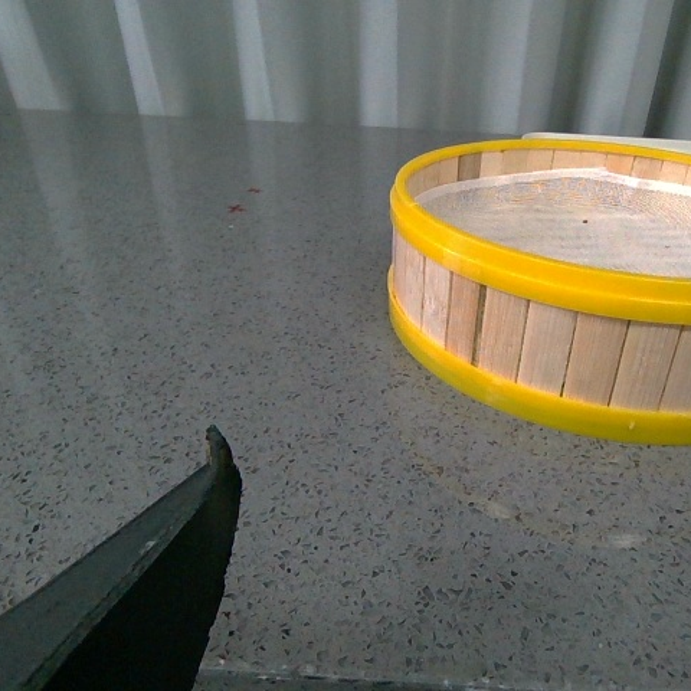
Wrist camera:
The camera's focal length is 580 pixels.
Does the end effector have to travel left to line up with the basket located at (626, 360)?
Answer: no
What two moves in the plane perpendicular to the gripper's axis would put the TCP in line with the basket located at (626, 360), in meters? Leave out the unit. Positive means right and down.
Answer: (0.063, 0.033)
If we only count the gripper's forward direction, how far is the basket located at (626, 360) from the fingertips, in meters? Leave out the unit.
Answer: 0.096
